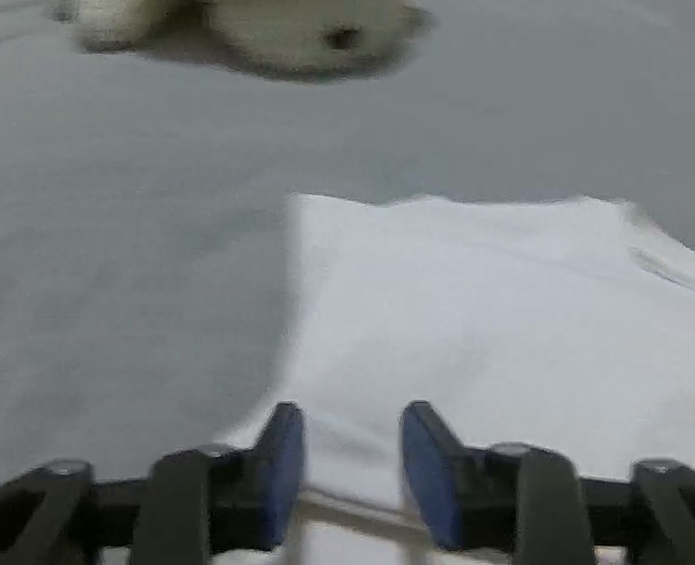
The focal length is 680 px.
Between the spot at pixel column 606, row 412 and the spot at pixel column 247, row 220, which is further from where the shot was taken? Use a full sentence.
For the spot at pixel column 247, row 220 versus the spot at pixel column 606, row 412, the deeper object is the spot at pixel column 247, row 220.
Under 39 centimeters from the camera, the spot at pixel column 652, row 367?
Yes
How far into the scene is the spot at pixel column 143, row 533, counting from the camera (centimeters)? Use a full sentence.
The depth of the spot at pixel column 143, row 533 is 7.8 centimeters.
